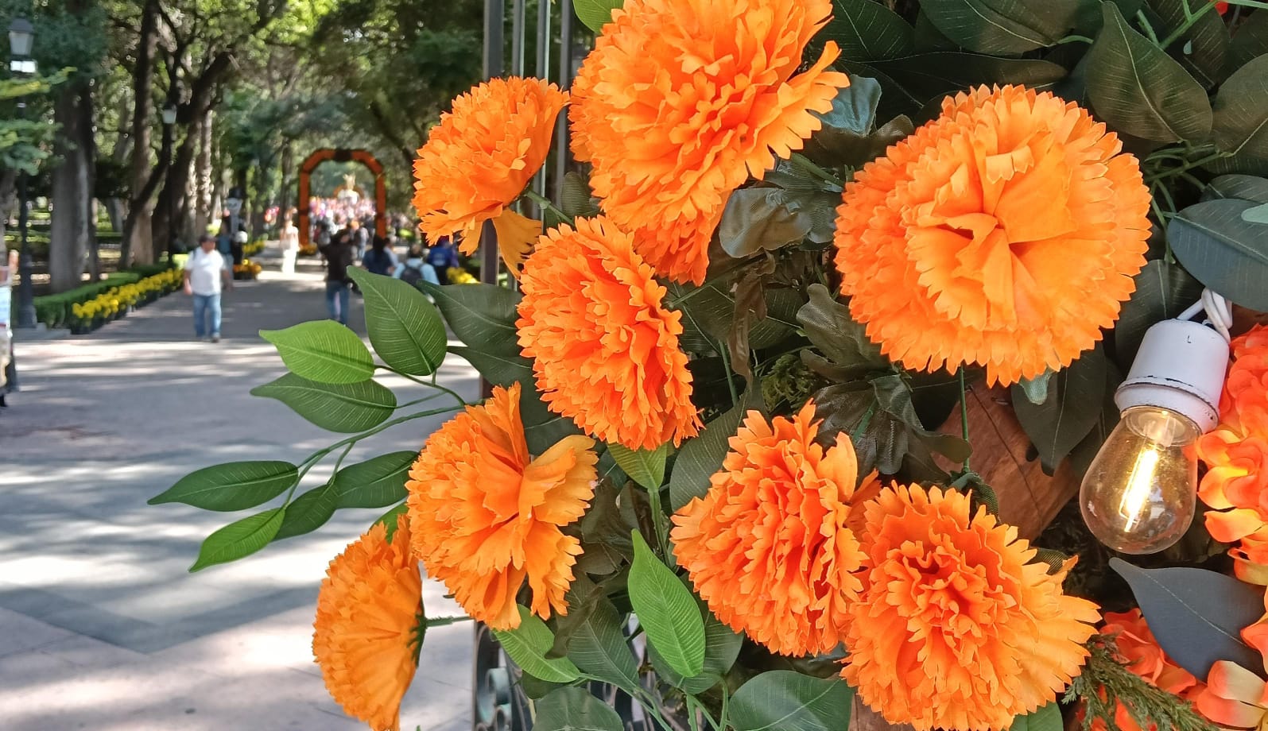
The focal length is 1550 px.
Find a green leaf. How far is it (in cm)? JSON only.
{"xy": [231, 485], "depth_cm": 61.6}
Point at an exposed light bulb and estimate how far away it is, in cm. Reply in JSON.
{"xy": [1155, 440], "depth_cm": 57.5}
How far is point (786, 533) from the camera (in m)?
0.57
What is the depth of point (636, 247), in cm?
58.0
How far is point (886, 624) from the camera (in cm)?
57.0
